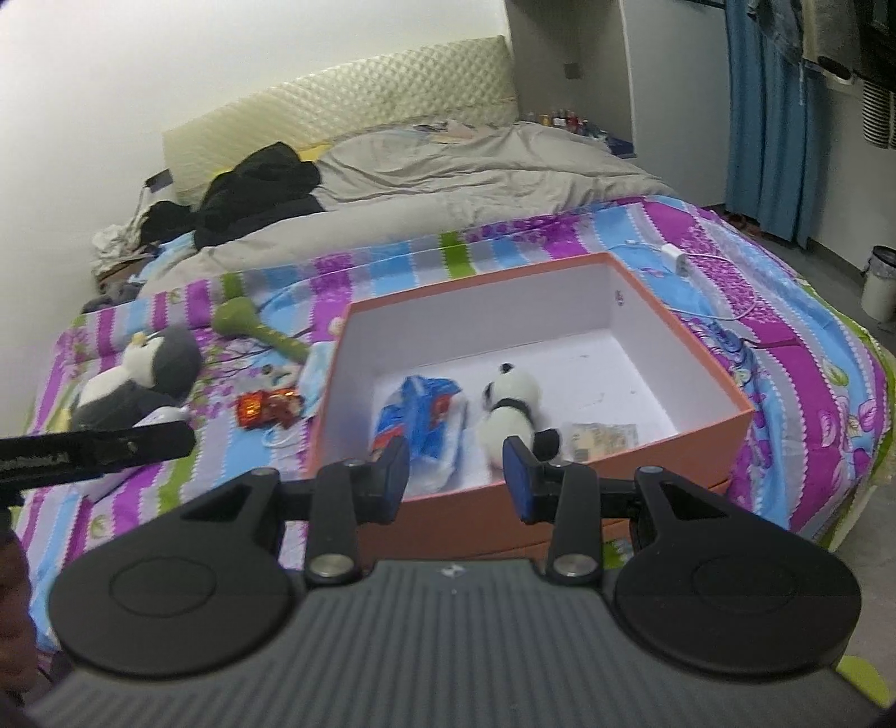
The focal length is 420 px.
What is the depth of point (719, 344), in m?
0.469
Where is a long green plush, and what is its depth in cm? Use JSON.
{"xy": [234, 317], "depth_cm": 71.9}
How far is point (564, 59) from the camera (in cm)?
179.7
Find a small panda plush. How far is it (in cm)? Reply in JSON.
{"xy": [511, 397], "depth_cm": 40.7}
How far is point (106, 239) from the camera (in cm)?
142.7
